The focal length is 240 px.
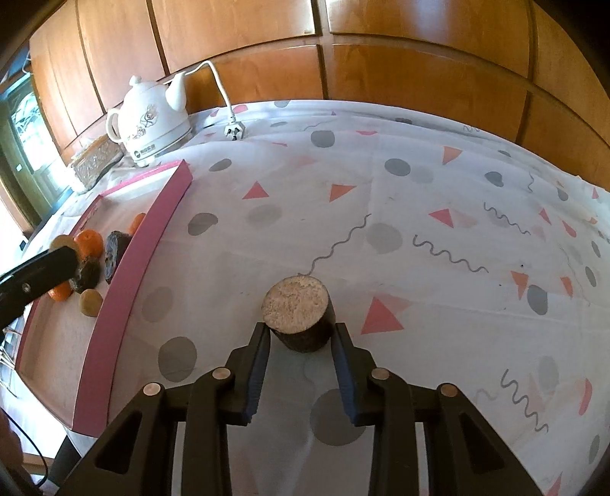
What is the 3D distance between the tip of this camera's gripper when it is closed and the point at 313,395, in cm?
3.8

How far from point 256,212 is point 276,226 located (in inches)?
1.10

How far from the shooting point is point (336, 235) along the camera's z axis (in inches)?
7.08

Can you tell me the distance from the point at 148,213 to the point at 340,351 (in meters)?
0.19

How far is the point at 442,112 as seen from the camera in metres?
0.29

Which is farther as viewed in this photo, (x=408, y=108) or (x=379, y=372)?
(x=408, y=108)

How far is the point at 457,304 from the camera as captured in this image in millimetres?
131

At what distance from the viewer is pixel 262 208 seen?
0.679 feet

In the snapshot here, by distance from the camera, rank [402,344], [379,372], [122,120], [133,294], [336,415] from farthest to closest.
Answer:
[122,120], [133,294], [402,344], [336,415], [379,372]

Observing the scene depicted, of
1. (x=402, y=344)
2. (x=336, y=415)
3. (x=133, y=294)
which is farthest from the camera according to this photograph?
(x=133, y=294)

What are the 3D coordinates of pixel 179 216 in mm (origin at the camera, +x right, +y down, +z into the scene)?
(-122, -50, 213)

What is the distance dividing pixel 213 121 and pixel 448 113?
45.8 centimetres

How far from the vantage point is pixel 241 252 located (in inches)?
6.88

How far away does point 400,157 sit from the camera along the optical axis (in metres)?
0.24

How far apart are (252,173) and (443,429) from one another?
0.27m

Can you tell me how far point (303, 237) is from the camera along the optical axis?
0.18 meters

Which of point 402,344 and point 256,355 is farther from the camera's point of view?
point 402,344

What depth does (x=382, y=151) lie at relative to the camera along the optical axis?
0.24 meters

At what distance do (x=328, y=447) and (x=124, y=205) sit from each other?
364mm

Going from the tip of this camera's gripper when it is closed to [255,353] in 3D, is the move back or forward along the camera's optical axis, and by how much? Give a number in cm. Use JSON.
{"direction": "back", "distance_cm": 3.9}

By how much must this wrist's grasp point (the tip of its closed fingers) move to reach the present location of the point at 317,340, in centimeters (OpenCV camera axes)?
(0.8, 0.2, -1.4)

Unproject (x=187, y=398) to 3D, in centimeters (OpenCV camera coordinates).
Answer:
(-3.9, 4.7, 6.6)

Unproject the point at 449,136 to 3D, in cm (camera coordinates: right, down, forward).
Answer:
(23.5, -20.3, 27.1)

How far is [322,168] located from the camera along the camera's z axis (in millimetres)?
243

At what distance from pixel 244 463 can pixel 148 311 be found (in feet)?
0.41

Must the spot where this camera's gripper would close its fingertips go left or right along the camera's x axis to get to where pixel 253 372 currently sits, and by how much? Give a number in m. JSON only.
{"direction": "left", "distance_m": 0.018}

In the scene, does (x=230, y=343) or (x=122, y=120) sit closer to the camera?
(x=230, y=343)
